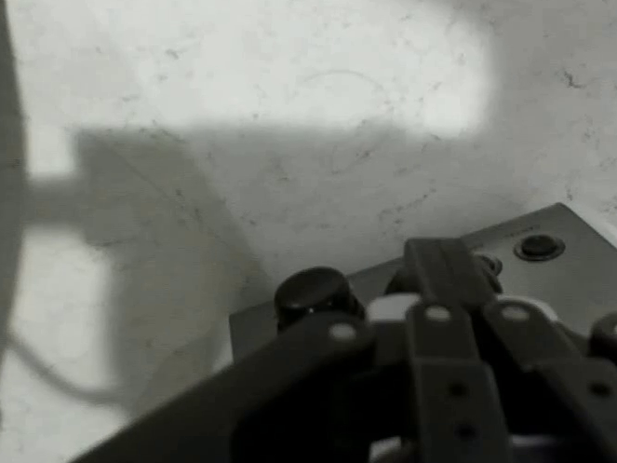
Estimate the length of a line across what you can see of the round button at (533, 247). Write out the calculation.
Actual size: about 1.6 cm
Edge pixels: (514, 247), (565, 247)
Size in pixels = 565 - 514 = 51 px
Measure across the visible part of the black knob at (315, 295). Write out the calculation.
Actual size: about 2.4 cm
Edge pixels: (274, 304), (350, 288)
Size in pixels = sqrt((350 - 274)^2 + (304 - 288)^2) = 78 px
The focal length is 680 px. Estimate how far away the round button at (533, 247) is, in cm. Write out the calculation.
Distance = focal length * actual size / size in pixels = 680 * 1.6 / 51 = 21.3 cm
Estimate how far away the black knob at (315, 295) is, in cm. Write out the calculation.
Distance = focal length * actual size / size in pixels = 680 * 2.4 / 78 = 20.9 cm
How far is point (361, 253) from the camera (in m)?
0.275
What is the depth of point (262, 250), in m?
0.266
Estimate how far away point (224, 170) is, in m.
0.248
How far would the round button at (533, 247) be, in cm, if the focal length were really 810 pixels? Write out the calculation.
Distance = focal length * actual size / size in pixels = 810 * 1.6 / 51 = 25.4 cm
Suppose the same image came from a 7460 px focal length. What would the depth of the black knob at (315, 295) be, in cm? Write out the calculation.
Distance = focal length * actual size / size in pixels = 7460 * 2.4 / 78 = 229.5 cm
